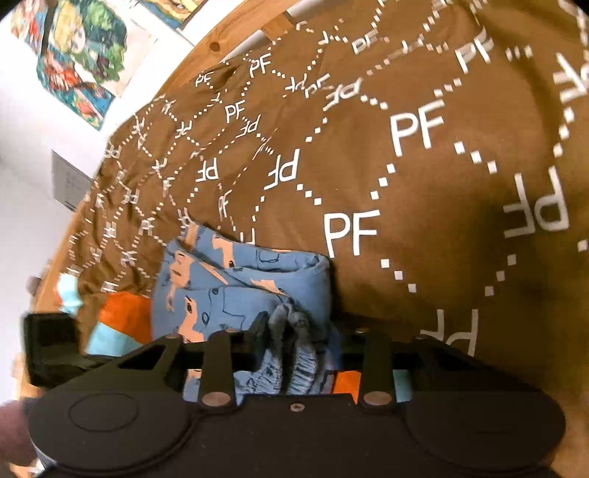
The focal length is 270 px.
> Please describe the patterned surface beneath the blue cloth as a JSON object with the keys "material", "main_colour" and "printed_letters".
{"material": "fabric", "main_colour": "brown", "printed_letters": "PF"}
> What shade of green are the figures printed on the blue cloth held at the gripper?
The figures printed on the blue cloth are orange, not green.
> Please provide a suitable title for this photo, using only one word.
Textiles
> Can you tell how far point (x=376, y=273) is from the camera? Reply in plain English.
Judging by eye, point (x=376, y=273) is 13.7 centimetres from the camera.
